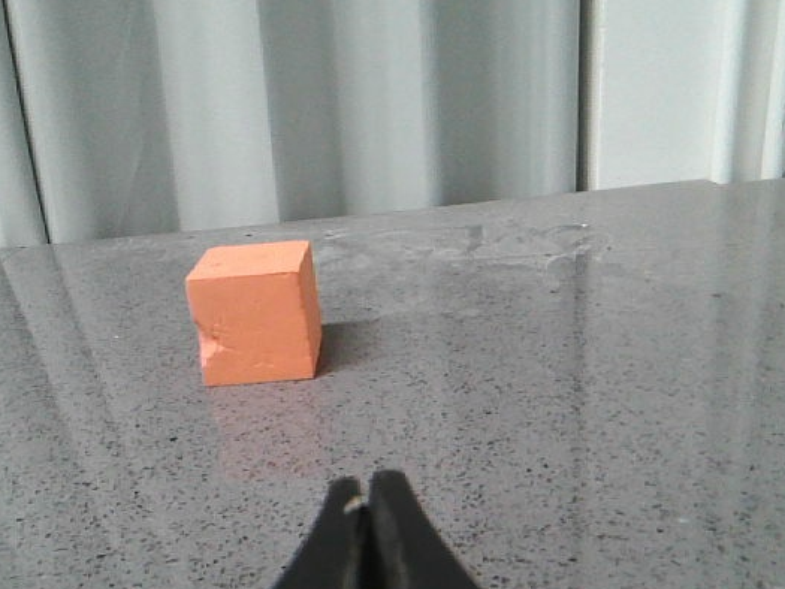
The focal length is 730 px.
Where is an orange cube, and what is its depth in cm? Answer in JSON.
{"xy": [251, 293], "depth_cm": 37.5}
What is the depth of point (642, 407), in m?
0.33
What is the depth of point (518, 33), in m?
0.67
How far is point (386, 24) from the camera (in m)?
0.66
